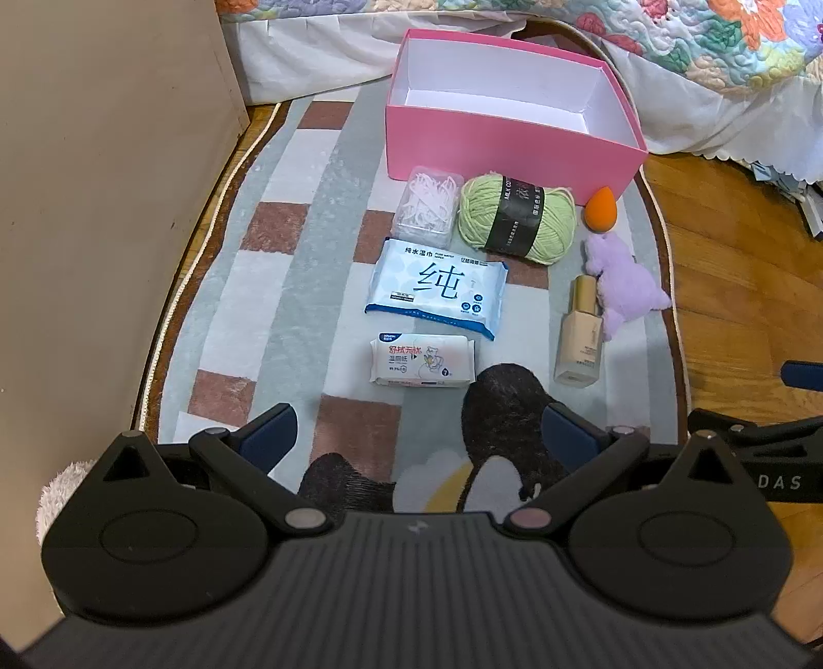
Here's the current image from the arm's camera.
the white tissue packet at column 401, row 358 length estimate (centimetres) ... 8.7
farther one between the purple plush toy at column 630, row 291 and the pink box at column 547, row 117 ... pink box
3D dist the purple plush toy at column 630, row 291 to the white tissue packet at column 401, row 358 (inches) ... 9.2
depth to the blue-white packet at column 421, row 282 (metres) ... 0.357
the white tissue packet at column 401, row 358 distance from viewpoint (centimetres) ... 32.0
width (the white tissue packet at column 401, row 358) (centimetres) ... 4.4
